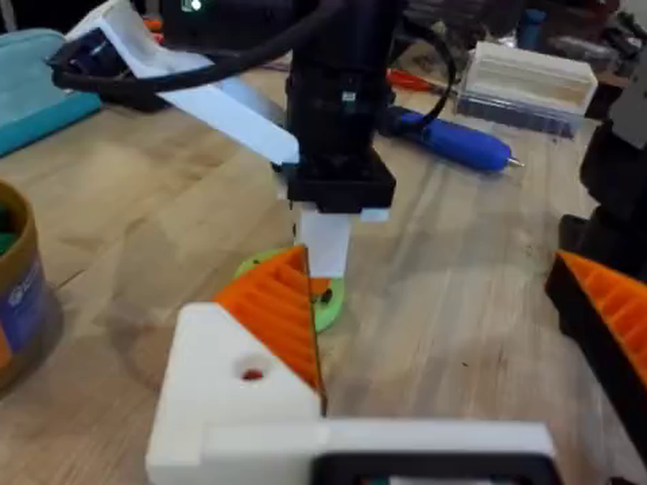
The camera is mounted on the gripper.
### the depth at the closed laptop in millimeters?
No closed laptop in view

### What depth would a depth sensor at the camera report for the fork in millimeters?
Fork not visible

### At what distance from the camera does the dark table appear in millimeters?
No dark table visible

